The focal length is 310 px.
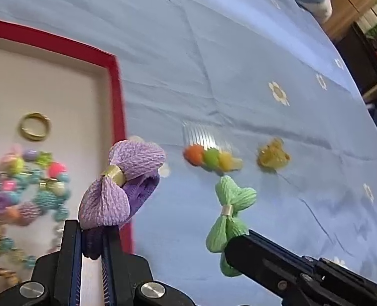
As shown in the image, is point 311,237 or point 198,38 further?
point 198,38

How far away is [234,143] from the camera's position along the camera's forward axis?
1.178 ft

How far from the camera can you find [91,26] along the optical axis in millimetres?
305

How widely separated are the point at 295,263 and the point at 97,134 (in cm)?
17.6

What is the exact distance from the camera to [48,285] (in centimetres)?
7.6

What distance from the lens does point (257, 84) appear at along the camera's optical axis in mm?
474

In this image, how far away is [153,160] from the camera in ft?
0.442

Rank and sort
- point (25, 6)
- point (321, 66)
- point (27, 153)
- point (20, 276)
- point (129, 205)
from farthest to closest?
1. point (321, 66)
2. point (25, 6)
3. point (27, 153)
4. point (20, 276)
5. point (129, 205)

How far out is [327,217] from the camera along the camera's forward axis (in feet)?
1.399

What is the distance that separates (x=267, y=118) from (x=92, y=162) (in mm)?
291

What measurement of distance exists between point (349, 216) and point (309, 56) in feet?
1.559

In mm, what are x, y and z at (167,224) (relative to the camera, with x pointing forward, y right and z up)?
(243, -15, -57)

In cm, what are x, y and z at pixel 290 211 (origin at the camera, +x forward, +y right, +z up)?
(37.0, 13.2, -7.0)

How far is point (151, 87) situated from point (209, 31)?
20.5 centimetres

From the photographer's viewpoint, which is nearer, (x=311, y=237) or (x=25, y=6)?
(x=25, y=6)

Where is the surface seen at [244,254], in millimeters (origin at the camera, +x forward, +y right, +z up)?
(163, 33, -54)

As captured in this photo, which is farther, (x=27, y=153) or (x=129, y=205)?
(x=27, y=153)

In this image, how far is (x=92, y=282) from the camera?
0.589ft

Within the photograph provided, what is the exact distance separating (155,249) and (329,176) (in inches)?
15.33

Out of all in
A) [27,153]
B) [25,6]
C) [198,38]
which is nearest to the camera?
[27,153]

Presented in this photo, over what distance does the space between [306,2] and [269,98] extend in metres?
0.886

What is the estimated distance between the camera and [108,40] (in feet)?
1.015

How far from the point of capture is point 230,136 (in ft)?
1.181
